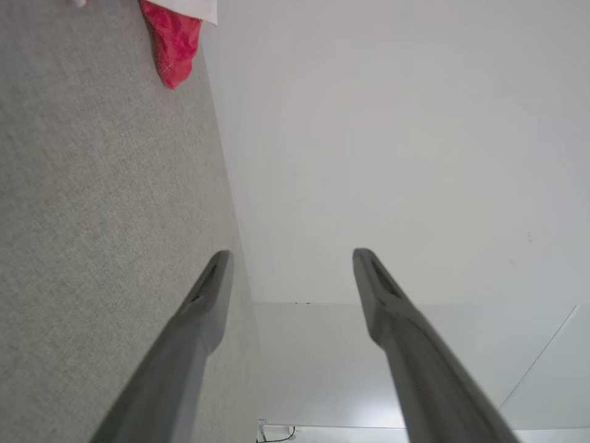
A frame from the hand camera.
When the point at 196,341 and the T-shirt at 174,50 are compared by camera distance, the farther is the T-shirt at 174,50.
When the point at 20,409 and the point at 106,40 are compared by camera distance, the farther is the point at 106,40.
When the point at 221,296 and the point at 119,16 are compared by camera distance, the farther is the point at 119,16.
Relative to the camera, the point at 246,37 sits at a depth of 493 mm.
From where the picture was taken, the point at 428,111 is about 545 mm away.
